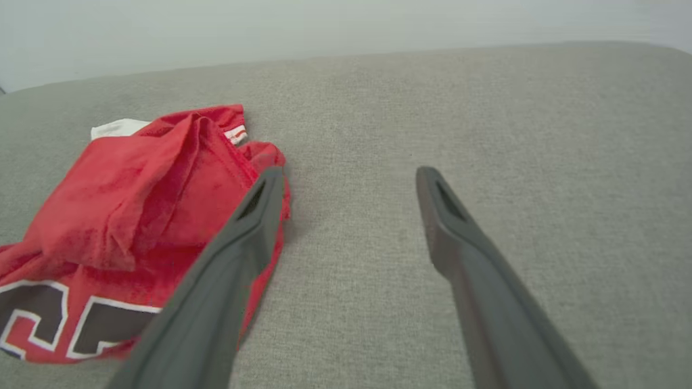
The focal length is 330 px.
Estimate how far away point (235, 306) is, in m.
0.070
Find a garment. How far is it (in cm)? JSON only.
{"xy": [74, 287], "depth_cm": 16.1}
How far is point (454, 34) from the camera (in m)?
0.565
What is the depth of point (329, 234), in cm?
22.4
